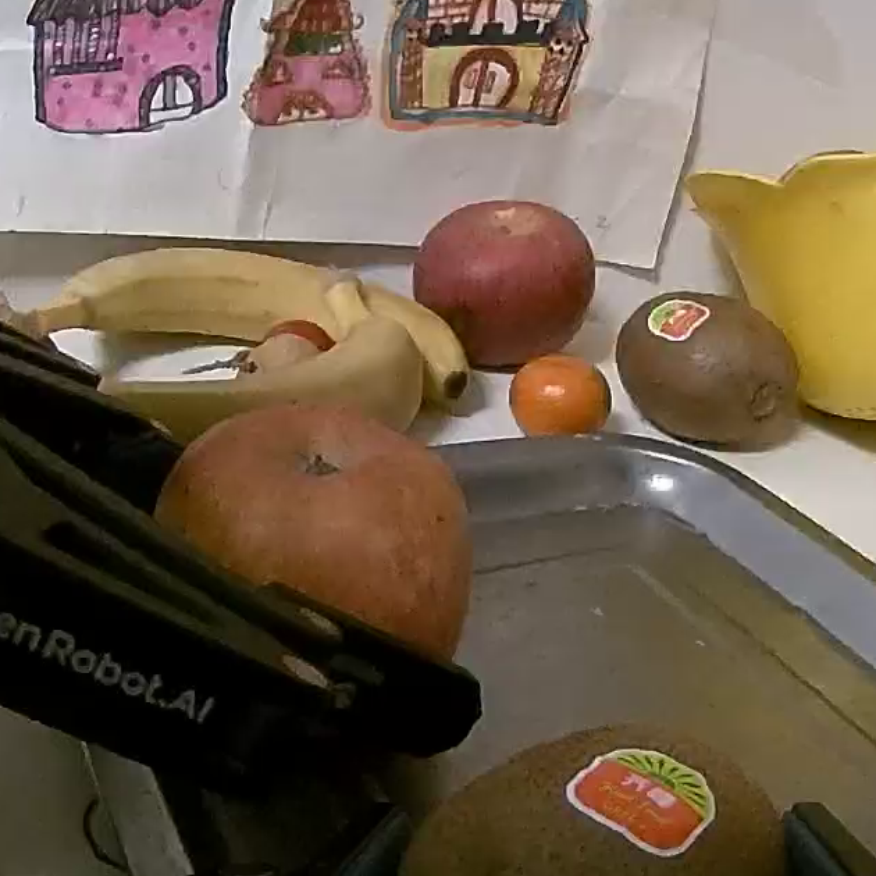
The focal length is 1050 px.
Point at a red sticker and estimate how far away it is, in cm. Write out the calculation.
Location: (643, 805)
Edge pixels: (589, 763), (703, 830)
Apparent size = √((703 − 589)² + (830 − 763)²) = 132 px
Physical size ≈ 1.7 cm
Distance from the camera = focal length × physical size / apparent size = 1050 × 1.7 / 132 = 13.5 cm
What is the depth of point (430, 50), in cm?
36.7
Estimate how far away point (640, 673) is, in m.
0.248
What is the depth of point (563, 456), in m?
0.316
